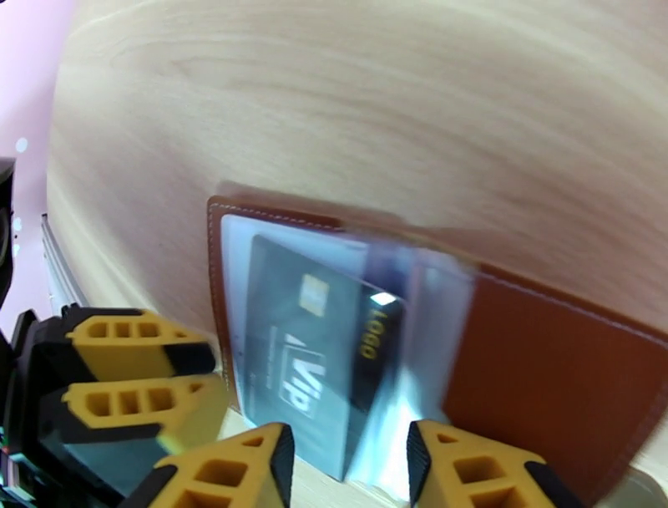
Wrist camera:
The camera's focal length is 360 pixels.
Query: Nudging the brown card holder seen at 559,378 so it sits further from the image's vertical centre line means moving it which way, right or left?
Result: right
Query: Which side of the brown card holder seen at 559,378 do I nudge, right or left, so it ends up closer to the middle of the image?
Result: right
